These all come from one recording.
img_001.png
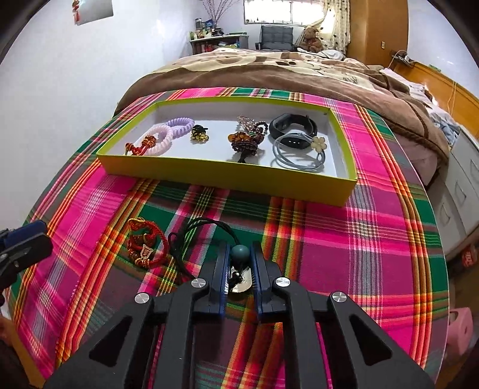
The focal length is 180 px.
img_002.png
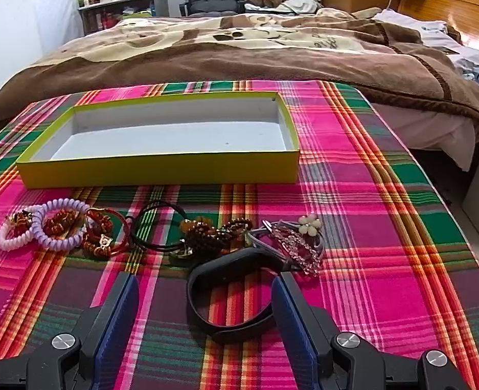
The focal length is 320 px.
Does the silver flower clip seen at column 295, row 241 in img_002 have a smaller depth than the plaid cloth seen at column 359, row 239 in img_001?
No.
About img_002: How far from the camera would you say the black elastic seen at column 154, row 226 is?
23.7 cm.
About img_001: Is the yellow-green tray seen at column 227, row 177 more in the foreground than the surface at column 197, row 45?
Yes.
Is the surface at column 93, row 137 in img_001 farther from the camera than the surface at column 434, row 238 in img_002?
Yes.
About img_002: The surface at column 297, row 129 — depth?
36.6 cm.
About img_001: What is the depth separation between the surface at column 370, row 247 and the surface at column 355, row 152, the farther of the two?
7.7 cm.
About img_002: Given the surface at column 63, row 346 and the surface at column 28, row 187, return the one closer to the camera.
The surface at column 63, row 346.
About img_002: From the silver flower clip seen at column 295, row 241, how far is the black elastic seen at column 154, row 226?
10.7 cm.
